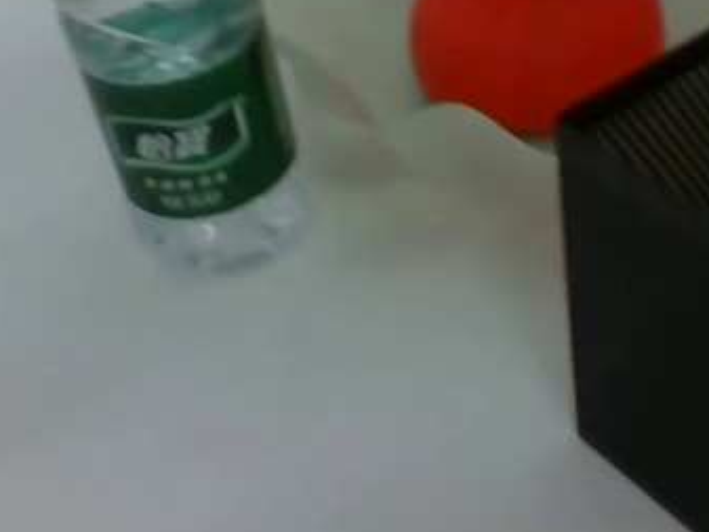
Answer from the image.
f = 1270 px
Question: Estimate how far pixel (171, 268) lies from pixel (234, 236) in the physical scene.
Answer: The estimated distance from pixel (171, 268) to pixel (234, 236) is 31 mm.

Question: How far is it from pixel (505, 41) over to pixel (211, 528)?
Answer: The straight-line distance between pixel (505, 41) and pixel (211, 528) is 183 mm.

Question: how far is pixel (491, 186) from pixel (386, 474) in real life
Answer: The direct distance between pixel (386, 474) and pixel (491, 186) works out to 115 mm.

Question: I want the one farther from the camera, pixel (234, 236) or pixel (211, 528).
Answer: Of pixel (234, 236) and pixel (211, 528), the camera is farther from pixel (234, 236).

